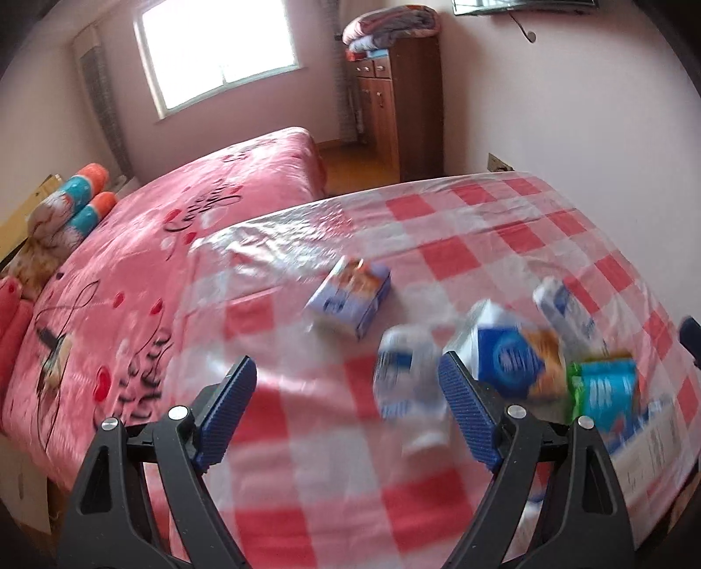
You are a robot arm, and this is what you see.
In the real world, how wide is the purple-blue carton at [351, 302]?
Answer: I'd put it at 57 mm.
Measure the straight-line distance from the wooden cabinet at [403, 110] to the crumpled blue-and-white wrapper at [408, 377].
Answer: About 1516 mm.
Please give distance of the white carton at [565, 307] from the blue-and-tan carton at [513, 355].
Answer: Approximately 74 mm.
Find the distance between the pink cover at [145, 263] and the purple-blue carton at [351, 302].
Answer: They're about 687 mm apart.
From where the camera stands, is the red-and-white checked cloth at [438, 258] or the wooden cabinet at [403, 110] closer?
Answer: Should be the red-and-white checked cloth.
